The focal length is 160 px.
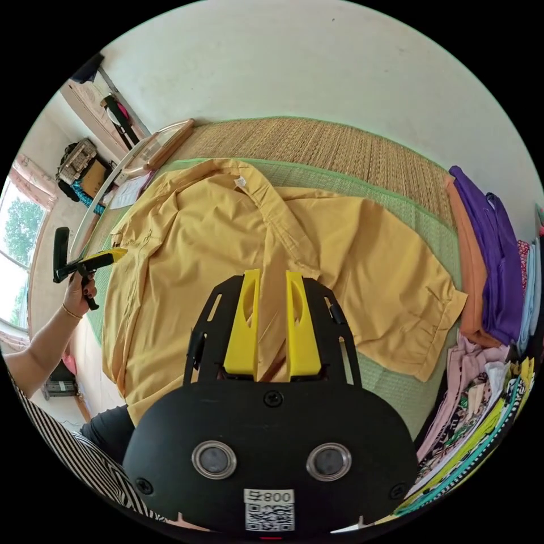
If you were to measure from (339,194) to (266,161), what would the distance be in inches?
9.65

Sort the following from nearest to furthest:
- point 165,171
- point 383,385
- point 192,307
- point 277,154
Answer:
1. point 383,385
2. point 192,307
3. point 277,154
4. point 165,171

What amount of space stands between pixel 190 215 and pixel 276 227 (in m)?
0.265

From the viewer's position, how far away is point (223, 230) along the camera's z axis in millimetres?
357

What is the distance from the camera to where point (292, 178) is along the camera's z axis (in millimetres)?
370

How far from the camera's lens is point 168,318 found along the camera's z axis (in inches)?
12.94

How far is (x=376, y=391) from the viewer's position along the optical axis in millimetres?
219

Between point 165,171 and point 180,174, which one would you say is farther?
point 165,171

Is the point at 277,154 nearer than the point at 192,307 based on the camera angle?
No

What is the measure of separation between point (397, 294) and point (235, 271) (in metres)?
0.333

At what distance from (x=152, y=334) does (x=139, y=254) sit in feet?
0.864

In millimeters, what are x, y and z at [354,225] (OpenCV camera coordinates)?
(168, -104, 293)

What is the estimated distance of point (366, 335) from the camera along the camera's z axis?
246 mm

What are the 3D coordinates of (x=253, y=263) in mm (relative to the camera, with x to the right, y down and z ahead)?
(-43, -26, 323)

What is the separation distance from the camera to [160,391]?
0.261 metres

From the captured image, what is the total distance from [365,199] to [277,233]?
0.216 meters

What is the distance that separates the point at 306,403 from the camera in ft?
0.141

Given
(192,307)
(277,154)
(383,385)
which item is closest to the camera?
(383,385)

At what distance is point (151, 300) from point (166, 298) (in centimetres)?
5.9

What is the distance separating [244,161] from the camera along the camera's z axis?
419mm

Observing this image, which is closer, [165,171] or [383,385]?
[383,385]

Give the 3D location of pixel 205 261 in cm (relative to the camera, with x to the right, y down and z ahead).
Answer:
(-15.8, -3.3, 34.8)

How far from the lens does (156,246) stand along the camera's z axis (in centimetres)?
38.3
